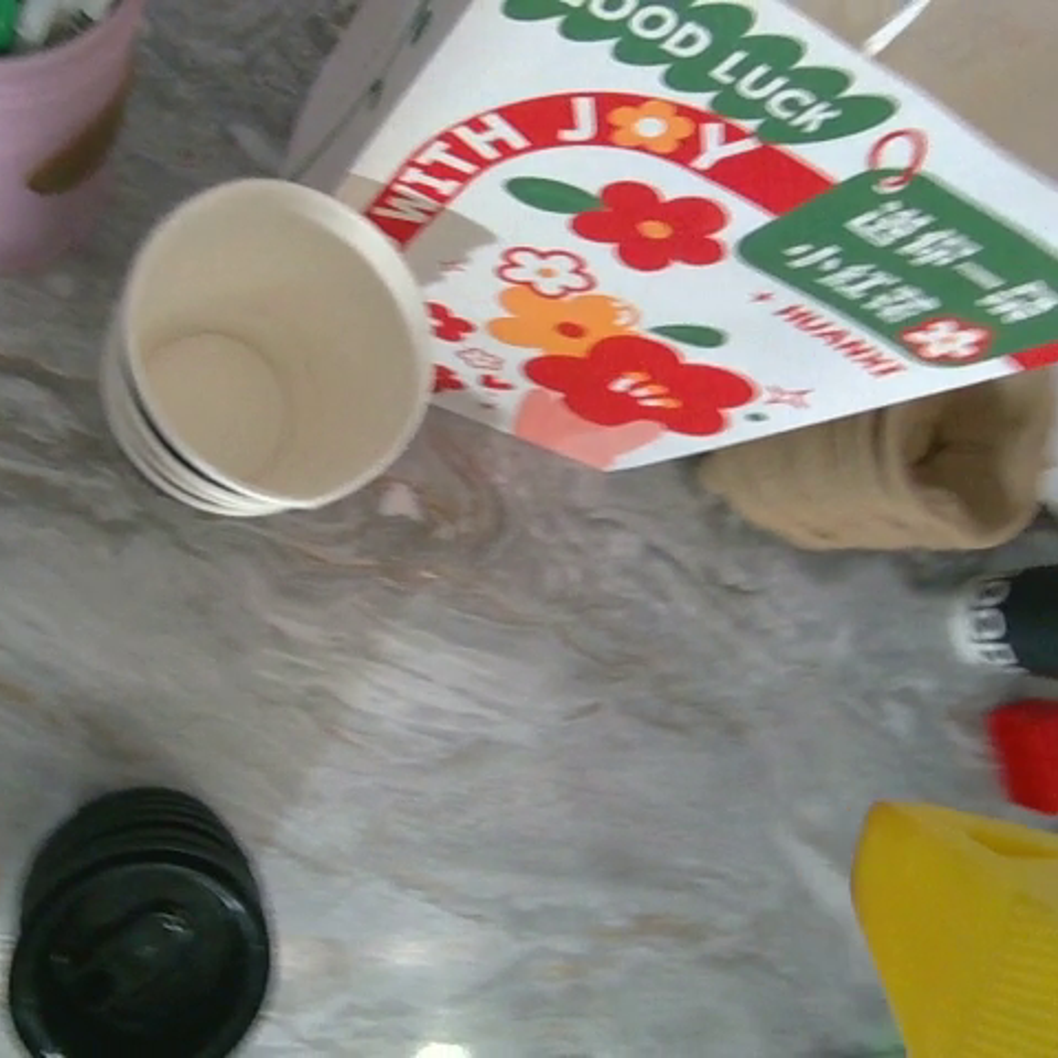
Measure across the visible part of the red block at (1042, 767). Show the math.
Actual span: about 7.1 cm
Endpoints: (1042, 699), (1042, 810)
Span in the image = 810 - 699 = 111 px
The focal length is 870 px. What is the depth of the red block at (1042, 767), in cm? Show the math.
Distance = focal length * actual span / span in the image = 870 * 7.1 / 111 = 55.6 cm
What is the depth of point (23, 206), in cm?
29.9
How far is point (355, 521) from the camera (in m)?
0.41
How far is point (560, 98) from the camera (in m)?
0.20
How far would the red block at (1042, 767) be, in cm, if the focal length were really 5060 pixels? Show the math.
Distance = focal length * actual span / span in the image = 5060 * 7.1 / 111 = 323.7 cm
